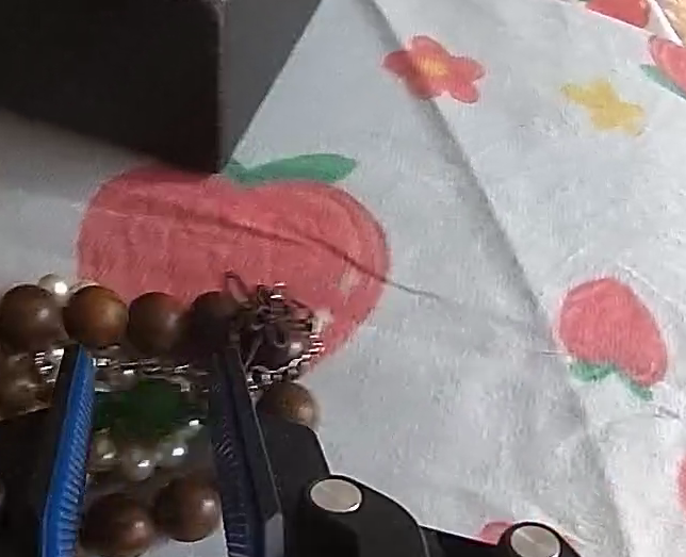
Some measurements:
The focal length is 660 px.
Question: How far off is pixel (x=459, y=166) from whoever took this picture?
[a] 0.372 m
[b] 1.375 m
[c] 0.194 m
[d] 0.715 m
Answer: c

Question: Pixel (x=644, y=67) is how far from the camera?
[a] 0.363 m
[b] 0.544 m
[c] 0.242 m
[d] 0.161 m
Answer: c

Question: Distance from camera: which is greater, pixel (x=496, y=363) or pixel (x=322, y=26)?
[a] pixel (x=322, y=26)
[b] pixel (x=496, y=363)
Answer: a

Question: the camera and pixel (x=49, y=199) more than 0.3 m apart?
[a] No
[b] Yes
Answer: a

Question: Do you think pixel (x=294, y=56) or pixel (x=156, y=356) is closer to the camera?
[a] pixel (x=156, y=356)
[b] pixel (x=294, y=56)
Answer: a

